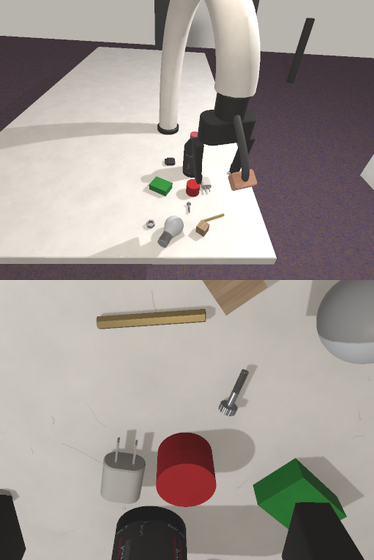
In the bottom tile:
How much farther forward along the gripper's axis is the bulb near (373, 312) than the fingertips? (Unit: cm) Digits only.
9.6
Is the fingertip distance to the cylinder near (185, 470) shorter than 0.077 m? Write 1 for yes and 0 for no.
0
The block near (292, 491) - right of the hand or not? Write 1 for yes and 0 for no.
1
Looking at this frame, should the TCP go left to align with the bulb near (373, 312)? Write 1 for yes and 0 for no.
0
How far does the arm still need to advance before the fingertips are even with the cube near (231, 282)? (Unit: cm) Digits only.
11.6
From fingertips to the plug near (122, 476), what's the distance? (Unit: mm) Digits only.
157
